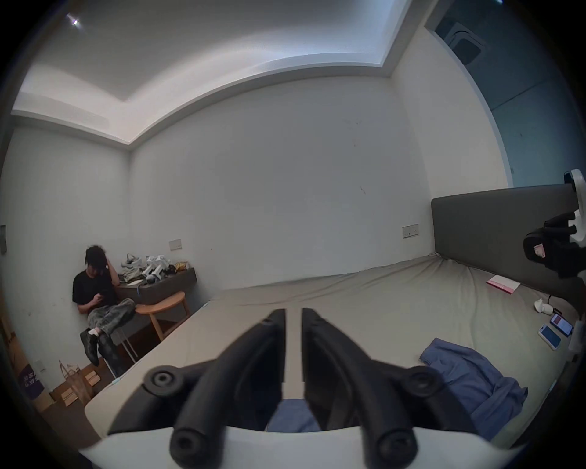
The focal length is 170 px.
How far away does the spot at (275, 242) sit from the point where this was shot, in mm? Its depth is about 1398 mm.
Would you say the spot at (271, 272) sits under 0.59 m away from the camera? no
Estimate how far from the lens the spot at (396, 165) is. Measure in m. 1.25 m or so.
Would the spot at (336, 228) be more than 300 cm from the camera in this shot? no
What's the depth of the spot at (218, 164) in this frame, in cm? Approximately 138 cm.
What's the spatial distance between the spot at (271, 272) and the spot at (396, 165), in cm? About 142 cm apart.
